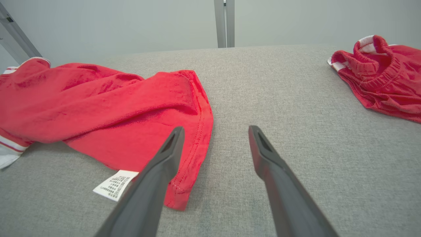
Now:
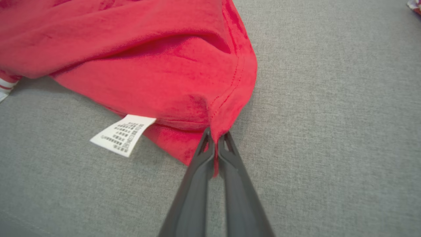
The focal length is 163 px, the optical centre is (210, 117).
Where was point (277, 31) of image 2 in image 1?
[231, 94]
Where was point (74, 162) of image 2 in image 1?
[78, 208]
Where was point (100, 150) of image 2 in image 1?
[100, 197]
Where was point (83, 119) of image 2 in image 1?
[86, 173]
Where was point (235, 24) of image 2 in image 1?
[200, 93]
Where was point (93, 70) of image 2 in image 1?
[97, 135]
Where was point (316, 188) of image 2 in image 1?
[258, 208]
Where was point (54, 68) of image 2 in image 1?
[67, 135]
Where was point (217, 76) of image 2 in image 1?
[185, 133]
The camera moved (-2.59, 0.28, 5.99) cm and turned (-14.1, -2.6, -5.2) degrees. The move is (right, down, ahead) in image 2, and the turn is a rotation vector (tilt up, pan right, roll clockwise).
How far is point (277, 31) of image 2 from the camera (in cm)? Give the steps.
Match in image 1: (231, 94)
Lens distortion: small
Without the rotation = (231, 94) rotated by (14.1, 2.6, 5.2) degrees = (244, 53)
Disparity in x = 244 - 277 = -33 px
Pixels from centre = 244 - 210 = 34 px
Depth = (focal length * move right - pixels from centre * move ahead) / disparity = (163 * (-2.59) - 34 * 5.99) / (-33) = (-422.17 - 203.66) / (-33) = -625.83 / (-33) = 19.0 cm
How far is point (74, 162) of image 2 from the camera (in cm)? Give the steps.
Match in image 1: (78, 208)
Lens distortion: too large to triangulate
Depth ~ 14.2 cm
